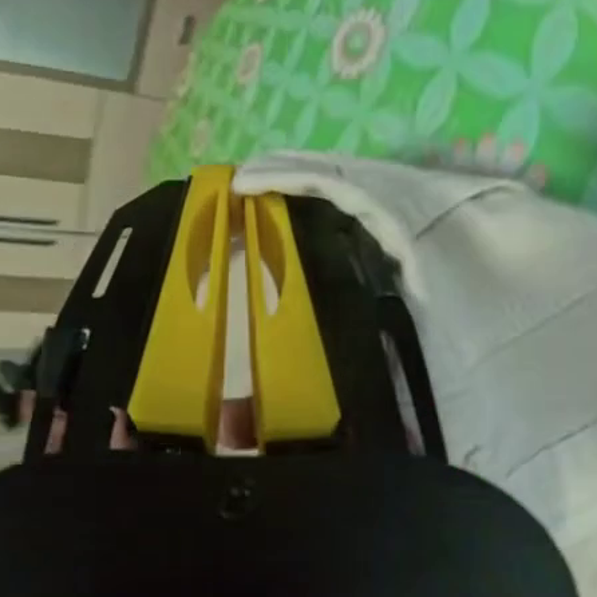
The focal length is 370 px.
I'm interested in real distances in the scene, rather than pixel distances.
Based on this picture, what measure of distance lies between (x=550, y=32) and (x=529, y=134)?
8.8 centimetres

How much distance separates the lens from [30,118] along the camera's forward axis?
977mm

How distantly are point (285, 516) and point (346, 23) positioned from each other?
1.640ft

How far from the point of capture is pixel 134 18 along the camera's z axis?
100.5cm

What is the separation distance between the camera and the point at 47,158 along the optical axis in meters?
1.08

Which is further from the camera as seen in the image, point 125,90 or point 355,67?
point 125,90

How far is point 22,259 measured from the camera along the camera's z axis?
1204 mm

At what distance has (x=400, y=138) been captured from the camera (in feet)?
1.17

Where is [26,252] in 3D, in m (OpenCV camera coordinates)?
(-1.049, -0.138, 1.200)

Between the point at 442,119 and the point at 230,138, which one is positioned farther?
the point at 230,138

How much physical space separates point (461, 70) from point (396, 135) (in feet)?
0.32

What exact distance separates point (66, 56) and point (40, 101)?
0.606 ft

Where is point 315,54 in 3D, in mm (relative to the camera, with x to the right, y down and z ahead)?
(32, -329, 441)

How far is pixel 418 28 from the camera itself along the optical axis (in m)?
0.31

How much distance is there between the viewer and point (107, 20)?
0.96 meters

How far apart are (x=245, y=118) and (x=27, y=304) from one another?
1.30 metres

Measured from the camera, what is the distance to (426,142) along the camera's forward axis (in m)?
0.33

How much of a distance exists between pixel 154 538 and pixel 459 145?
34.7 cm

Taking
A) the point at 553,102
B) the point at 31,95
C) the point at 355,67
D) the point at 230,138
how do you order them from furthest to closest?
the point at 31,95 → the point at 230,138 → the point at 355,67 → the point at 553,102

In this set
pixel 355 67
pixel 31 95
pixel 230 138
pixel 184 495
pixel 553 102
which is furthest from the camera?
pixel 31 95

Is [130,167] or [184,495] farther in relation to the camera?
[130,167]

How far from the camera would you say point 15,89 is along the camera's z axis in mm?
898

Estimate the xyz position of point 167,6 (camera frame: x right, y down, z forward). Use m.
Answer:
(-0.461, -1.063, 1.038)
